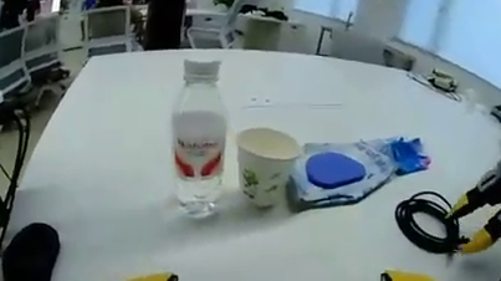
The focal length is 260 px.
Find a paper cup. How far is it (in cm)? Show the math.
Location: (267, 151)
Opposite edges: (268, 128), (268, 207)
Size in pixels = 207 - 128 = 79 px
Actual size ≈ 9.5 cm
Depth = focal length * actual size / size in pixels = 260 * 9.5 / 79 = 31.3 cm
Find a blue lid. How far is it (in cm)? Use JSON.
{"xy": [328, 169], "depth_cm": 39.6}
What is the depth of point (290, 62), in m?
1.002
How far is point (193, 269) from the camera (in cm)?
23.0
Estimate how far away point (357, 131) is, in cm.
56.3
